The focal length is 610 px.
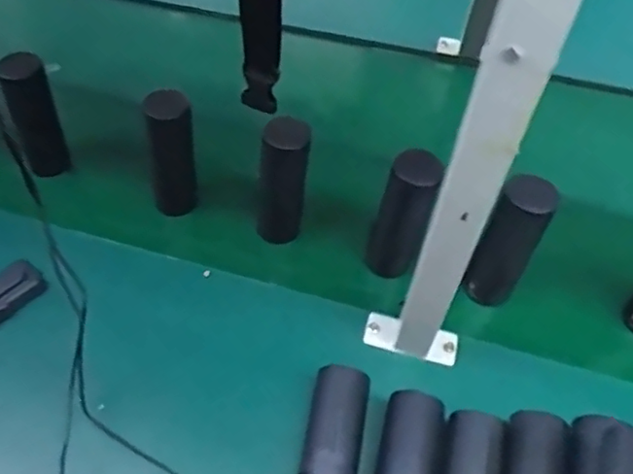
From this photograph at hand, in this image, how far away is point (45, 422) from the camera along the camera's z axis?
0.588m

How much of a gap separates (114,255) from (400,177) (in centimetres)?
34.5

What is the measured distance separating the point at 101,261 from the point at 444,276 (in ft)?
1.295

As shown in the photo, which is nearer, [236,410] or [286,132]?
[286,132]

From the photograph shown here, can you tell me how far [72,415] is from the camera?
0.579m

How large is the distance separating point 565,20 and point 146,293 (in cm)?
52.3

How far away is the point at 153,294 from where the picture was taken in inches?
27.66

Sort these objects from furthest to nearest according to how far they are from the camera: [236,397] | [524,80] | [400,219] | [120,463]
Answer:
[236,397]
[400,219]
[120,463]
[524,80]

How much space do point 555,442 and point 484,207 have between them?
265 mm

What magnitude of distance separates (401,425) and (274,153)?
1.009ft

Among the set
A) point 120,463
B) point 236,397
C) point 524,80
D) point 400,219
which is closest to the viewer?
point 524,80

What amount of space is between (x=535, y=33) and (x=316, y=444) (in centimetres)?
38.8

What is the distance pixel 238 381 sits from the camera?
2.406 feet

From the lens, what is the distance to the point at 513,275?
699 mm

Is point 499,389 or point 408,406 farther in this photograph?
point 499,389

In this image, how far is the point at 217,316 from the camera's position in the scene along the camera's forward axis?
71.9cm

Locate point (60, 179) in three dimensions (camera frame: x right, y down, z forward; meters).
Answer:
(-0.353, -0.080, 0.817)

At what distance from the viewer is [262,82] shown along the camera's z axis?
0.462m

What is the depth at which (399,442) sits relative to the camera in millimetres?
580

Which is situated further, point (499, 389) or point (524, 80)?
point (499, 389)

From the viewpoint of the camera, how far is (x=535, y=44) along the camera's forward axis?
0.357 m

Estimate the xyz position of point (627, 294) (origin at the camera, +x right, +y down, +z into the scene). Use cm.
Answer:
(35.5, 6.6, 72.0)

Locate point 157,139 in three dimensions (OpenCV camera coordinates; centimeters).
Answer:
(-18.5, -11.3, 69.3)
